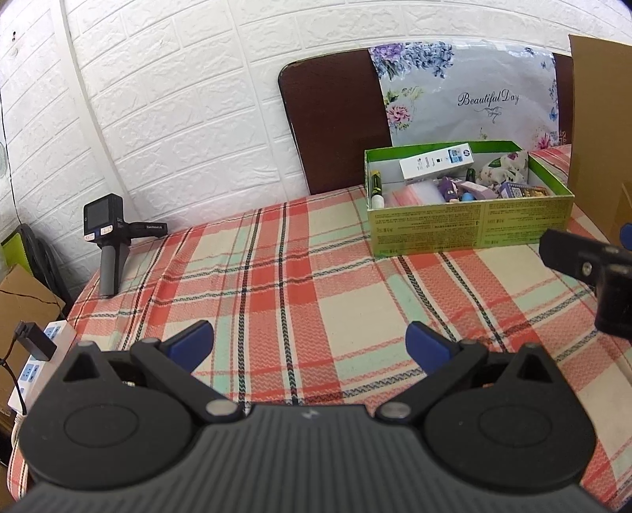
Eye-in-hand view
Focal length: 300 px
Query: What distance separates the spot at pixel column 542, row 226 from the camera?
(a) 274mm (b) 409mm
Result: a
Query: What is the depth value of the spot at pixel column 117, row 321?
(a) 2956mm (b) 365mm (c) 733mm (d) 1472mm
Result: b
Query: How far from the camera would you say the spot at pixel column 384, row 478 is?
(a) 24mm (b) 39mm
Result: b
Query: is the spot at pixel column 188, row 309 further away than 200mm from cam
(a) Yes (b) No
Result: a
Query: Between the spot at pixel column 542, row 226 and the spot at pixel column 314, row 390, what's the distance?
(a) 99mm (b) 322mm (c) 55mm (d) 179mm
Result: b
Query: The spot at pixel column 117, row 321 is how far from the spot at pixel column 418, row 111?
(a) 335mm (b) 184mm (c) 610mm
Result: c
